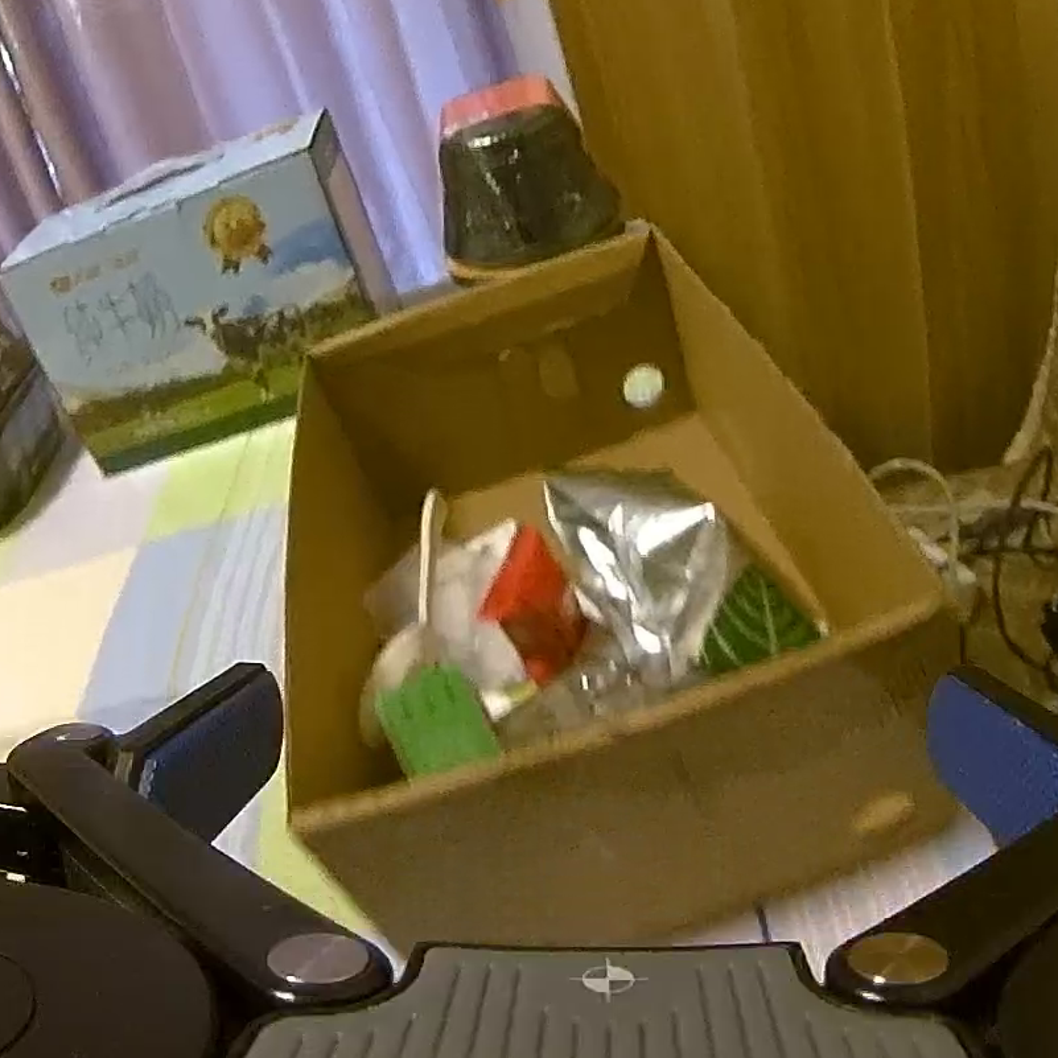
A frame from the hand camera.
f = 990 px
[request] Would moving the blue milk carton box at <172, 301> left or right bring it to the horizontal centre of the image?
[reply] Right
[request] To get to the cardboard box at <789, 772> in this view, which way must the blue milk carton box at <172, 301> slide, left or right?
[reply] Right
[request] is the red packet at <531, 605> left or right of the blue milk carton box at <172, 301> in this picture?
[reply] Right
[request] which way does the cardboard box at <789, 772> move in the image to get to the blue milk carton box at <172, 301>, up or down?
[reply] Up
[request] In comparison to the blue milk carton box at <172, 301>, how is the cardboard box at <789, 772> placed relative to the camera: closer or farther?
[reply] Closer
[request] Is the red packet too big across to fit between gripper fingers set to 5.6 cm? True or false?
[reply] False
